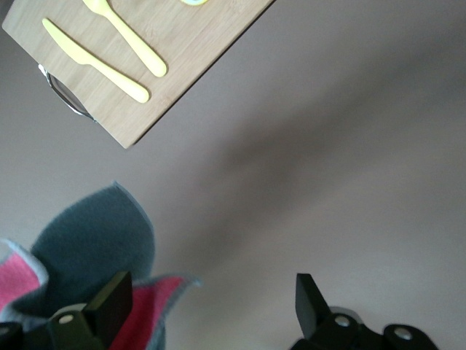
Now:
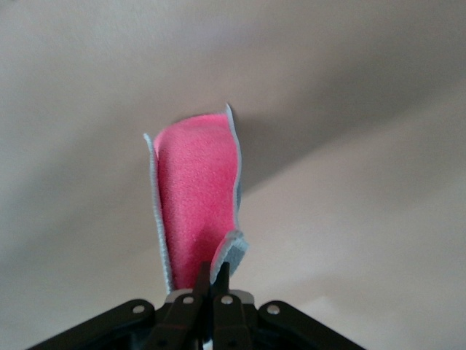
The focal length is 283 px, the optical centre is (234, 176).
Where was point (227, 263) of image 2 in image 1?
on the gripper
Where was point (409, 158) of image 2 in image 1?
[390, 216]
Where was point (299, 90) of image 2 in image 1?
[297, 178]
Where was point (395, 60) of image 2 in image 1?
[359, 154]
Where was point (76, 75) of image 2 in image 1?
[163, 180]
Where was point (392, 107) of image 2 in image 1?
[366, 183]
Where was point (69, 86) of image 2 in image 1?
[159, 186]
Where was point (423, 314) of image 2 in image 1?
out of view
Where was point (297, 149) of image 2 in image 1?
[303, 214]
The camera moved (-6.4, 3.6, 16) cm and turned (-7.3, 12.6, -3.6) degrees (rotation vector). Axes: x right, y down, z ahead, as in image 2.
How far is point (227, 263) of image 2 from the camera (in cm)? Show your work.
Same point in image 1: it moves with the camera, so can't triangulate
Estimated depth: about 15.5 cm
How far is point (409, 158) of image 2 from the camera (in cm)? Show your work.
Same point in image 1: (390, 216)
Lens distortion: small
Corrected for the turn = (390, 216) rotated by (7.3, -12.6, 3.6) degrees = (314, 185)
Disparity in x = 314 - 409 = -95 px
Pixels from centre = 314 - 234 = 80 px
Depth = (focal length * move right - pixels from centre * move ahead) / disparity = (283 * (-6.4) - 80 * 16) / (-95) = (-1811.2 - 1280) / (-95) = -3091.2 / (-95) = 32.5 cm
